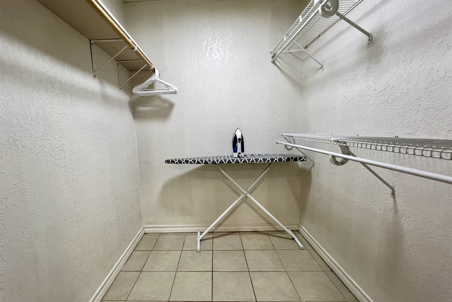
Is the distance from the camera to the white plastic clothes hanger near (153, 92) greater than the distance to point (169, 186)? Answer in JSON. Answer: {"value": false}
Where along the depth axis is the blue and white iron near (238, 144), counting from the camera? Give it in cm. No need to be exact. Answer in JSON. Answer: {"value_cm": 197}
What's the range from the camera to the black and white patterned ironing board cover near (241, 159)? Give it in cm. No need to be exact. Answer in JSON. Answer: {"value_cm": 181}
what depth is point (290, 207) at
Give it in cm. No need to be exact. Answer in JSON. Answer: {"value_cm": 225}
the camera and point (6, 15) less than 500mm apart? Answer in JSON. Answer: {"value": false}
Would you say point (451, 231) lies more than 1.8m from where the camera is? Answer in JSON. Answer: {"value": false}
